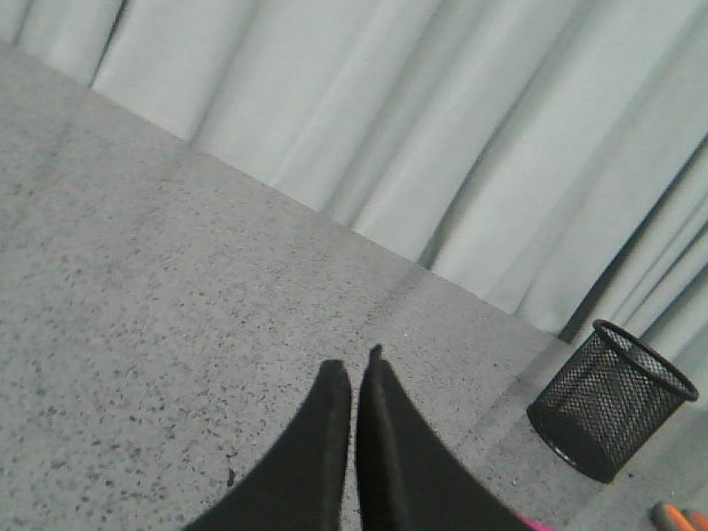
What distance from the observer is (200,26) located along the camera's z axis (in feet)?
1.716

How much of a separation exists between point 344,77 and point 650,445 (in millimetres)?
479

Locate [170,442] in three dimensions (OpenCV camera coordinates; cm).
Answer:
(-7.8, 7.5, 24.5)

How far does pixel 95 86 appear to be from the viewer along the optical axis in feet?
1.779

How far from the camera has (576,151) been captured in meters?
0.619

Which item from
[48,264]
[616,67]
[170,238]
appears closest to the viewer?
[48,264]

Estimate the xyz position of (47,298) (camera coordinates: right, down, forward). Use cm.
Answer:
(-14.7, 1.6, 27.5)

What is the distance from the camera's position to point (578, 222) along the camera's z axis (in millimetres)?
710

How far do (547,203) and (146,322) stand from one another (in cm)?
48.7

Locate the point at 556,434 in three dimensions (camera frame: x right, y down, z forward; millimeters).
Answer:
(157, 131, 446)

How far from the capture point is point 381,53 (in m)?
0.542

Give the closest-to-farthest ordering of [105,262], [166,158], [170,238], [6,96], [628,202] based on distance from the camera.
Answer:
[105,262], [170,238], [6,96], [166,158], [628,202]

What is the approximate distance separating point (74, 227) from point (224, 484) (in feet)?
0.608

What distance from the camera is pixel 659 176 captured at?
2.251ft

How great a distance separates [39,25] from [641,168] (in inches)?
26.35

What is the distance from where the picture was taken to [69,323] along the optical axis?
269 mm

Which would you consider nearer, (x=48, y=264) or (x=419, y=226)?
(x=48, y=264)

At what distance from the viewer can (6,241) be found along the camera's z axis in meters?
0.293

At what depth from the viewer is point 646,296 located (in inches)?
30.05

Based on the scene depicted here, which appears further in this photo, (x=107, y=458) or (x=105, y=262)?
(x=105, y=262)

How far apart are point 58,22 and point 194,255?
301 millimetres

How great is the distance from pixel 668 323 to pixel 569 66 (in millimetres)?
414

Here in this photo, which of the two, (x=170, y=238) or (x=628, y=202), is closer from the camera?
(x=170, y=238)
